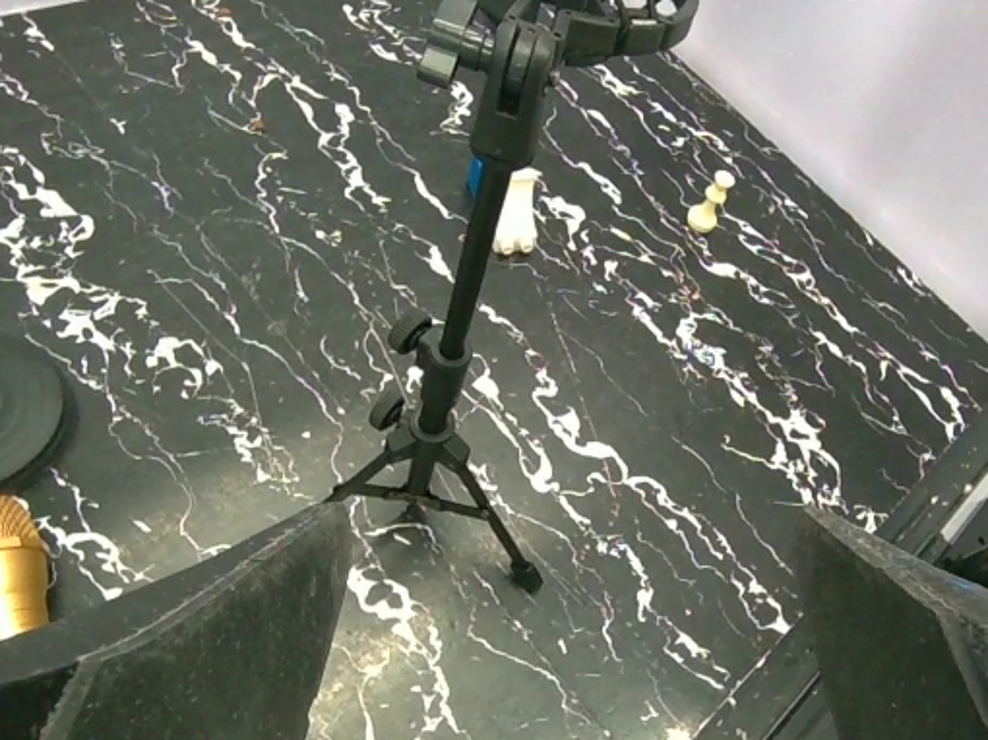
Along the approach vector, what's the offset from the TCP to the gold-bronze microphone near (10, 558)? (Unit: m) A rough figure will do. 0.10
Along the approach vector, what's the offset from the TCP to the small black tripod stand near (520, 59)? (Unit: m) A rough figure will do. 0.13
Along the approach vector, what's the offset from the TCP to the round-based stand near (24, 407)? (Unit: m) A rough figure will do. 0.19
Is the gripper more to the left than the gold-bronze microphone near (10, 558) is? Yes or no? No.
